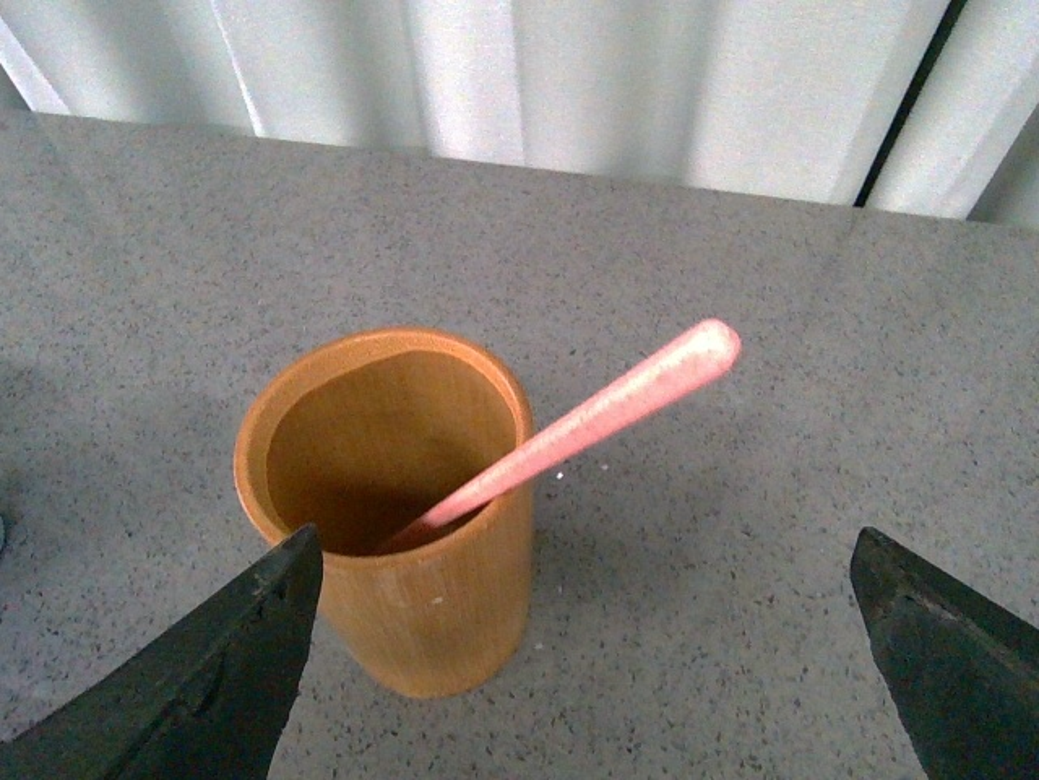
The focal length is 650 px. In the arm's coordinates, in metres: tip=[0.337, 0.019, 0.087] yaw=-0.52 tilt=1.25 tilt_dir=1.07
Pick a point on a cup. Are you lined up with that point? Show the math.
Cup: at (383, 418)
Going straight down, the gripper lands: below the image
Error right in the image: about -0.059 m
Error up in the image: about 0.092 m
Image right, in the arm's axes = (cos(yaw), sin(yaw)) = (cos(-0.52), sin(-0.52)) = (0.868, -0.497)
Image up, in the arm's axes = (-sin(yaw), cos(yaw)) = (0.497, 0.868)
Move = error right * image right + error up * image up = -0.059 * (0.868, -0.497) + 0.092 * (0.497, 0.868) = (-0.005, 0.109) m
Target = tip + move = (0.337, 0.019) + (-0.005, 0.109) = (0.332, 0.128) m
Length of the move = sqrt((-0.005)^2 + 0.109^2) = 0.109 m
Lined up (within 0.02 m)? 0.109 >= 0.02, so no
